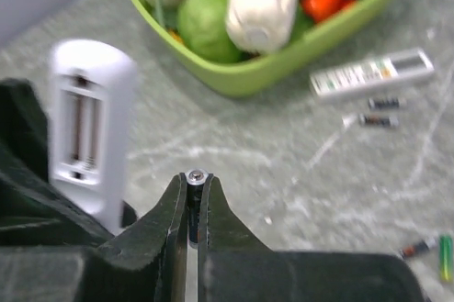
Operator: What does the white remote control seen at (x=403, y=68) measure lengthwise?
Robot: 15.3 cm
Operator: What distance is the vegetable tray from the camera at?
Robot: 42.0 cm
